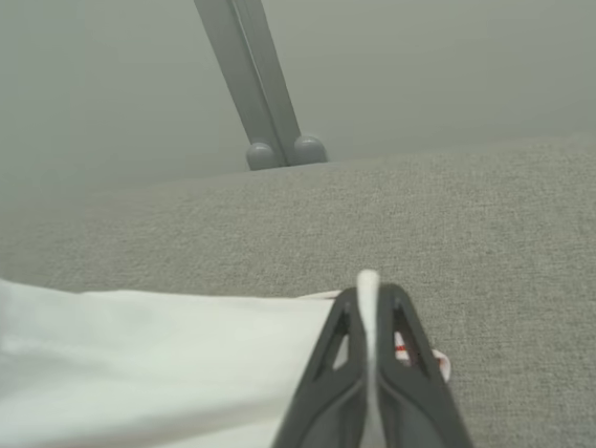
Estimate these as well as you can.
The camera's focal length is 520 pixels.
Of the grey metal post near (x=227, y=20) and the surface at (x=508, y=228), which has the smaller depth? Answer in JSON. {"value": "surface at (x=508, y=228)"}
Estimate the real-world distance between the grey metal post near (x=227, y=20) and the surface at (x=1, y=155). (in inches) Round it. Answer in JSON. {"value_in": 17}
Out of the surface at (x=1, y=155) and the surface at (x=528, y=420), which is closer in? Answer in JSON. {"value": "surface at (x=528, y=420)"}
how far away is the surface at (x=270, y=120) from the camera in this shot
(in inches) Round it. Answer in JSON. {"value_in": 27}
How far is the surface at (x=561, y=332) located from the surface at (x=508, y=228)? (in inches) Round it. Answer in JSON. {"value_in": 3}
